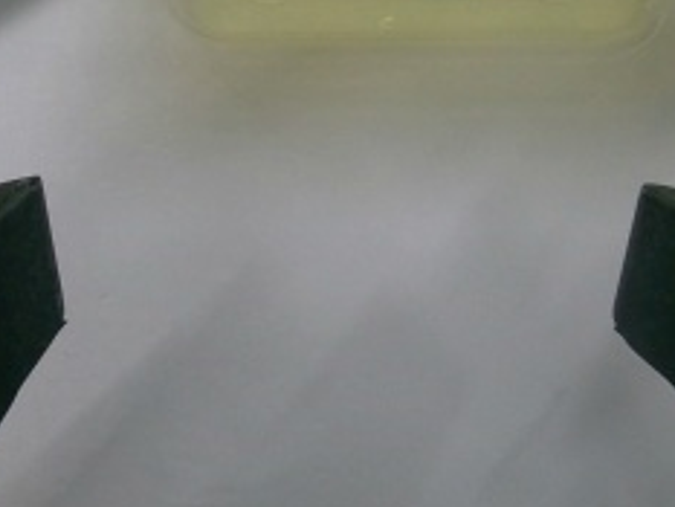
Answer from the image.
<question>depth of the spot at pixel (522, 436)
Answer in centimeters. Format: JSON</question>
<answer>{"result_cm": 12.3}</answer>
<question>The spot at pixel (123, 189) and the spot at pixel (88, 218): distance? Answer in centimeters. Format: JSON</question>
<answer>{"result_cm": 1.0}</answer>
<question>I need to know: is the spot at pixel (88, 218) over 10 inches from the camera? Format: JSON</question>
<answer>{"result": false}</answer>
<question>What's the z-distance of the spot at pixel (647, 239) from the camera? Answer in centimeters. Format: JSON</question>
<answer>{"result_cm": 8.8}</answer>
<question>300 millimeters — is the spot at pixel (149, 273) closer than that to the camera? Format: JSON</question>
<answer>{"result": true}</answer>
